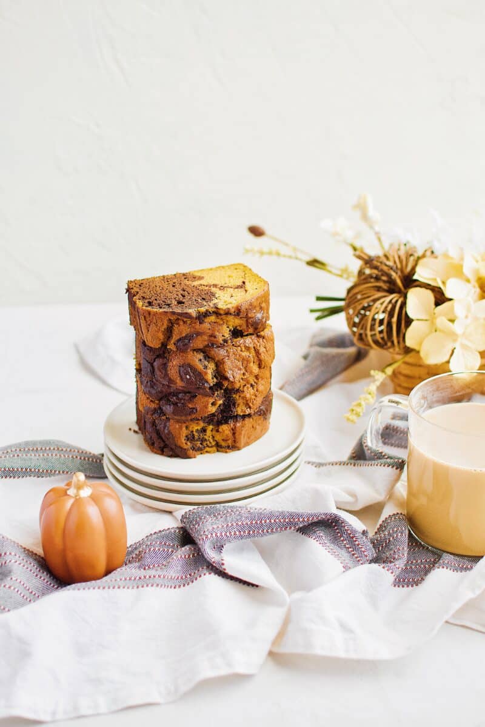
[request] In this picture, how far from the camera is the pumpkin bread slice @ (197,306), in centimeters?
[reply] 92 cm
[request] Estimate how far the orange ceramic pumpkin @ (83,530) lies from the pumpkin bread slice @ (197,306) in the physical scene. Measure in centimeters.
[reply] 20 cm
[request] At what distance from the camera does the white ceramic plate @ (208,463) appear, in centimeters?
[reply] 95 cm
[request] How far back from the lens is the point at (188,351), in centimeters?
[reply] 93 cm
